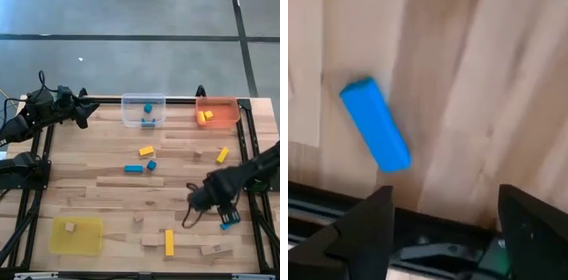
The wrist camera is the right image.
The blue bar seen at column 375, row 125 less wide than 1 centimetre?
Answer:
no
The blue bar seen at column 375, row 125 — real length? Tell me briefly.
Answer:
I'd say 8.0 centimetres.
